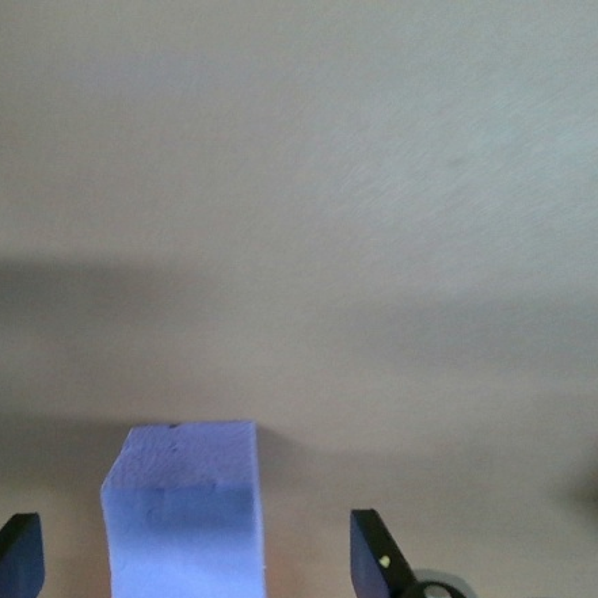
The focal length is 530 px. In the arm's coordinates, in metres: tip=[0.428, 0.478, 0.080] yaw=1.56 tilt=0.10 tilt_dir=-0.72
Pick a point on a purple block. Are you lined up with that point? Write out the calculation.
Purple block: pixel (186, 521)
Spot straight below the gripper: (204, 487)
Offset right in the picture ≈ -0.006 m
Offset up in the picture ≈ -0.011 m
Picture right, in the arm's axes = (cos(yaw), sin(yaw)) = (cos(1.56), sin(1.56)) = (0.011, 1.000)
Picture up, in the arm's axes = (-sin(yaw), cos(yaw)) = (-1.000, 0.011)
Move = offset right · picture right + offset up · picture up = -0.006 · (0.011, 1.000) + (-0.011) · (-1.000, 0.011) = (0.011, -0.006) m
Goal = tip + move = (0.428, 0.478) + (0.011, -0.006) = (0.439, 0.472) m
Length of the move = √(0.011² + (-0.006)²) = 0.013 m
Lined up (within 0.02 m)? 0.013 < 0.02, so yes
